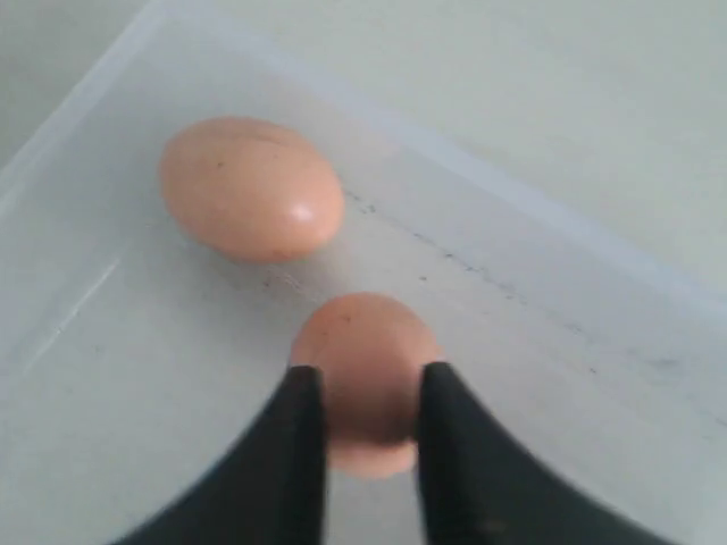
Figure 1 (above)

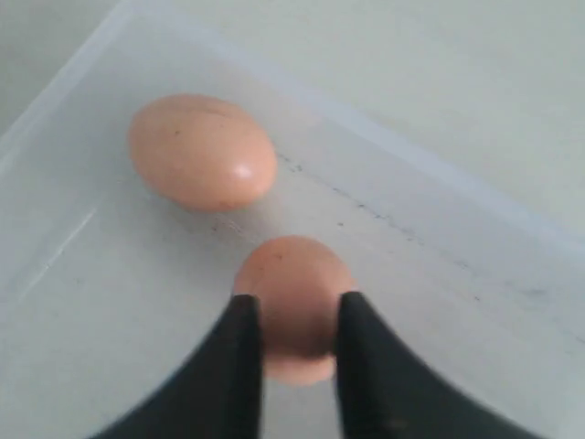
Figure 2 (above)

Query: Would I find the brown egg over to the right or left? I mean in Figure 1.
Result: left
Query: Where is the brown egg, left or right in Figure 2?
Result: left
